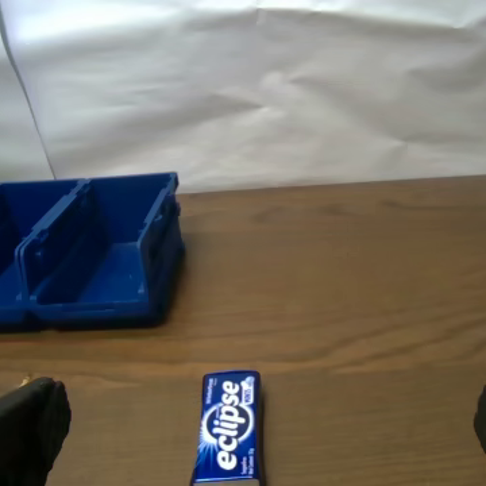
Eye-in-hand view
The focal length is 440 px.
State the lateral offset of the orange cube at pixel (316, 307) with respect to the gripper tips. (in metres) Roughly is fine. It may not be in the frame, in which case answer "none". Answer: none
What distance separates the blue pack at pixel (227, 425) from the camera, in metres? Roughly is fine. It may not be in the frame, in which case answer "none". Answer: 0.26 meters, roughly.
